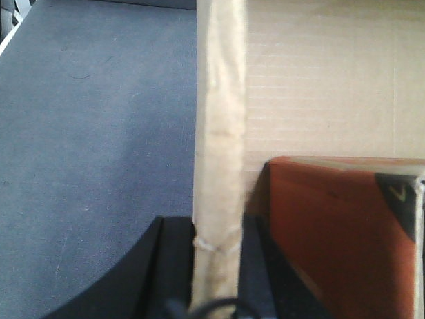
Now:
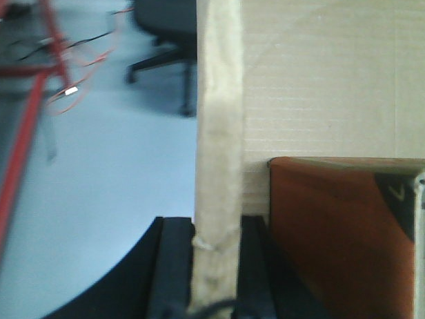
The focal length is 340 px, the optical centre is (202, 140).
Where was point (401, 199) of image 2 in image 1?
[403, 199]
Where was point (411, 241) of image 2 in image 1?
[412, 241]
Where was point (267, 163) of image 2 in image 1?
[266, 162]
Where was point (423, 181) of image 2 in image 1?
[424, 182]
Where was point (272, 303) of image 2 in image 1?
on the gripper
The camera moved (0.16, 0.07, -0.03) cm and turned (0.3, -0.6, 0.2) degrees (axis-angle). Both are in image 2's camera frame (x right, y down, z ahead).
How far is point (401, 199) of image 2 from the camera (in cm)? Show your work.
Match in image 1: (403, 199)
Lens distortion: small
Without the rotation = (403, 199) rotated by (-0.3, 0.6, -0.2) degrees = (408, 200)
Disparity in x = 408 − 401 = 7 px, too small to triangulate
Depth ≈ 10.9 cm
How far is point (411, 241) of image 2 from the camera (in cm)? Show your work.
Match in image 1: (412, 241)
Lens distortion: small
Without the rotation = (412, 241) rotated by (-0.3, 0.6, -0.2) degrees = (418, 243)
Disparity in x = 418 − 411 = 7 px, too small to triangulate
Depth ≈ 10.8 cm
